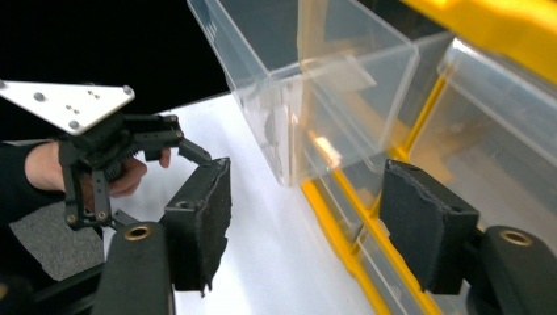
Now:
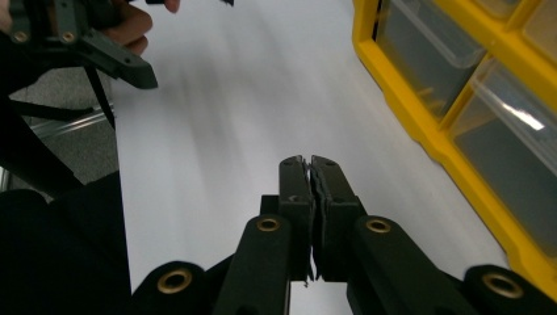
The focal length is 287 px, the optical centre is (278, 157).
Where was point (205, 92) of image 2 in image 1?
hidden
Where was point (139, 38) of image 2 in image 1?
[136, 182]
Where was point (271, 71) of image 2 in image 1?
[234, 193]
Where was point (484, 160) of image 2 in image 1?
[375, 281]
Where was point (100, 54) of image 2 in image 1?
[120, 226]
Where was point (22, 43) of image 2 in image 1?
[72, 223]
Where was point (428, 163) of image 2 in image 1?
[346, 275]
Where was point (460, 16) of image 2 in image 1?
[349, 198]
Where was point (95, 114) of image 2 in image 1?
hidden
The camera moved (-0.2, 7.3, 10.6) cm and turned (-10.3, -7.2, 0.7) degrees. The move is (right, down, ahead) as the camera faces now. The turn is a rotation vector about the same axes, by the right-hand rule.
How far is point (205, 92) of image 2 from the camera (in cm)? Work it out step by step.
Match in image 1: hidden, so can't triangulate
Depth by eye ≈ 31.8 cm
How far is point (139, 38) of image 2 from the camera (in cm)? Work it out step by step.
Match in image 1: (136, 182)
Lens distortion: small
Without the rotation = (136, 182) rotated by (10.3, 7.2, -0.7) degrees = (179, 132)
Shift in y = 132 − 38 = 94 px
Pixels from centre = 132 − 157 = -25 px
Depth = (focal length × move down − pixels from centre × move ahead) ÷ shift = (287 × 7.3 − (-25) × 10.6) ÷ 94 = (2095.1 − (-265)) ÷ 94 = 2360.1 ÷ 94 = 25.1 cm
